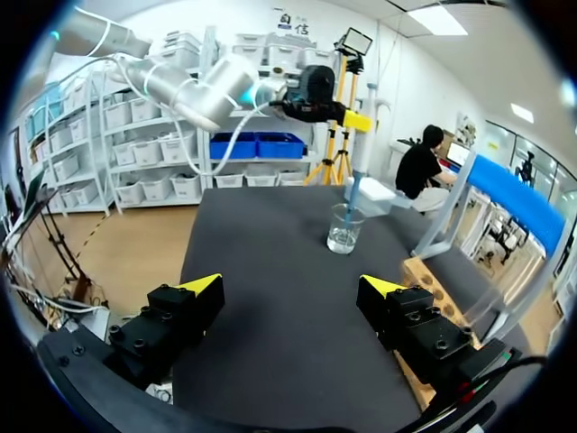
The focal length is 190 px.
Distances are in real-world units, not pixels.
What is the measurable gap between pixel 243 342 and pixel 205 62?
1776 millimetres

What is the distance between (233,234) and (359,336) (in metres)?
0.310

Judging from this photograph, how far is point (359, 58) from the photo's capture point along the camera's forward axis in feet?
4.281

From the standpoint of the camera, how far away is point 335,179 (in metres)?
1.672

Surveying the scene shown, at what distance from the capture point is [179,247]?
1.320m

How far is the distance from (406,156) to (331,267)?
158.3 centimetres

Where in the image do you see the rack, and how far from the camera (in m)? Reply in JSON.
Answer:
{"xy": [434, 283], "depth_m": 0.197}

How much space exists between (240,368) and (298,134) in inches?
90.47

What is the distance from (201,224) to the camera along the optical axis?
405 mm

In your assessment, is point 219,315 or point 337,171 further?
point 337,171

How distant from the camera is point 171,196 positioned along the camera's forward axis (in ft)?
5.627

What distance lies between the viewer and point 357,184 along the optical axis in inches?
12.44

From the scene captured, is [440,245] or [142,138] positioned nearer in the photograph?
[440,245]

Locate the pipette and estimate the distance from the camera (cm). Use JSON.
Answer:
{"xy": [358, 158], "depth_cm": 28.8}

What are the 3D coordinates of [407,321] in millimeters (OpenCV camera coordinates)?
(42, 41, 51)

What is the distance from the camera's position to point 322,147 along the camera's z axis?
86.84 inches

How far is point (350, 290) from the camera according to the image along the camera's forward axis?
0.293 m

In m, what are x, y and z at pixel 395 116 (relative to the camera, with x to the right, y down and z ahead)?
(1.536, -1.392, 2.285)

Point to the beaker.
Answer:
[345, 229]

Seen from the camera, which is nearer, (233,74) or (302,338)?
(302,338)
